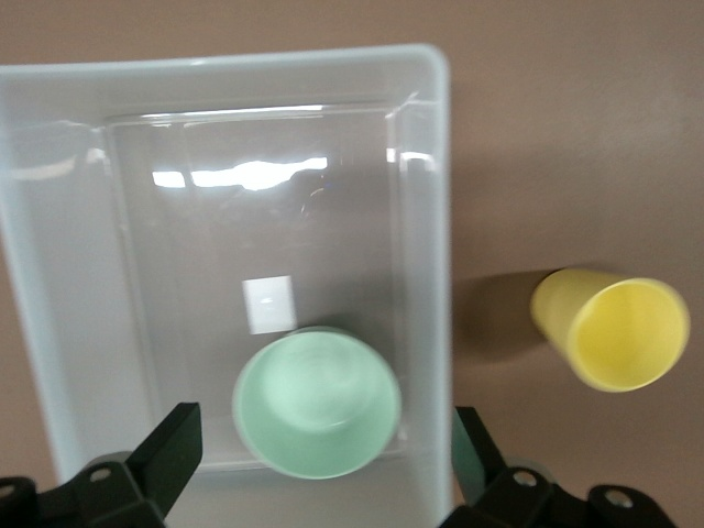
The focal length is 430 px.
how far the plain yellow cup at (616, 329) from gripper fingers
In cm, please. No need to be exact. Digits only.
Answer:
27
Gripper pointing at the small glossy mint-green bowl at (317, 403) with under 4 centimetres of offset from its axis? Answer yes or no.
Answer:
no
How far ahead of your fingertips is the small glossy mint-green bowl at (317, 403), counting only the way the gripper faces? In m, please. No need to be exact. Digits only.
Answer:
0.20
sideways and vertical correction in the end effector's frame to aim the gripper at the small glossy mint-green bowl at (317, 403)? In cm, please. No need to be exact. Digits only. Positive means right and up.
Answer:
[-2, -7]
